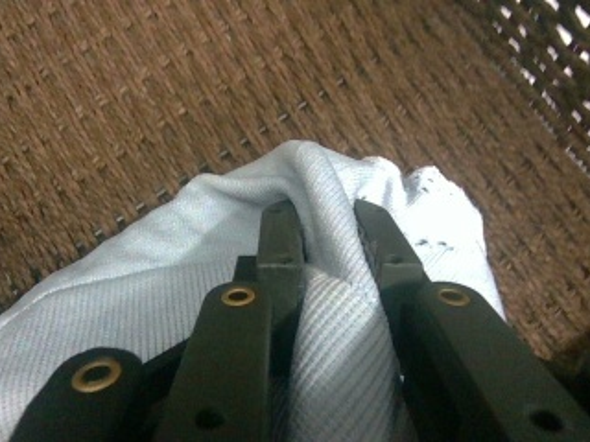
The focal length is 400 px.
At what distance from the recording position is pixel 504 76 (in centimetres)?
18.8

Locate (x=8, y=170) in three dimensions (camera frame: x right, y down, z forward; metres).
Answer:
(-0.125, -0.022, 0.169)

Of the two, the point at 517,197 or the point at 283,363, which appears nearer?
the point at 283,363

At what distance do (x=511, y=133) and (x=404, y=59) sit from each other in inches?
2.32

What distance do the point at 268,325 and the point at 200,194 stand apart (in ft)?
0.285

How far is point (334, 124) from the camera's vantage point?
0.180 meters

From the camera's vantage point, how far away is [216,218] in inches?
5.47

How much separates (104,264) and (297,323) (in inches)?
3.48

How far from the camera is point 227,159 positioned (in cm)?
17.6

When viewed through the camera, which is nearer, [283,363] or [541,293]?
[283,363]

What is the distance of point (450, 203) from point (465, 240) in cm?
1.4

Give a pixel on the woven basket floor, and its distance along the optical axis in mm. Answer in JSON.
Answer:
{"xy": [76, 111], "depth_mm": 175}

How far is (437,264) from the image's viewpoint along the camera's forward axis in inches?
4.53

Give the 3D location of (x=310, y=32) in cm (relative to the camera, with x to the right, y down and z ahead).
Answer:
(0.7, -8.9, 18.7)

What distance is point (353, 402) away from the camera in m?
0.072

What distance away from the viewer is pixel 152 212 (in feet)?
0.499

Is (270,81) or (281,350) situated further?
(270,81)

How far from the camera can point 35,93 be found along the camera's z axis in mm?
175
